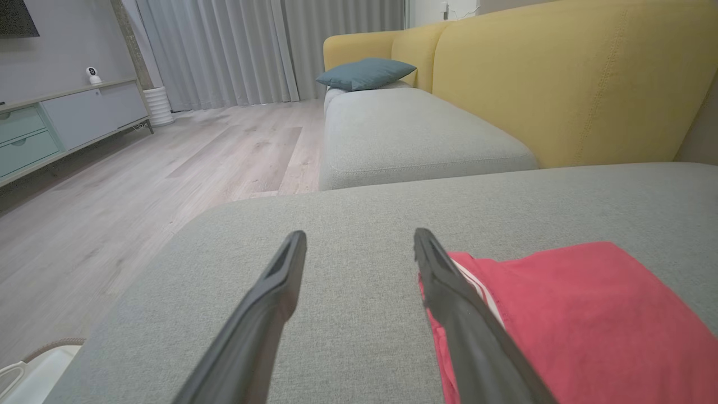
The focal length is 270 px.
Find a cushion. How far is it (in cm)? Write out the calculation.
Pixel: (365, 74)
Opposite edges: (326, 85), (407, 63)
Size in the image = √((407 - 326)² + (85 - 63)²) = 84 px
True size ≈ 52.4 cm
Distance = focal length × true size / size in the image = 270 × 52.4 / 84 = 168.4 cm
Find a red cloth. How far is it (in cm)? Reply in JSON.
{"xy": [617, 344], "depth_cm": 18.8}
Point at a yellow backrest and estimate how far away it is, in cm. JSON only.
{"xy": [584, 73], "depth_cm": 57.4}
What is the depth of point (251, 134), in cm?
227.7
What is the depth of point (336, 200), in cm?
46.0
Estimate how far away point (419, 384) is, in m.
0.21
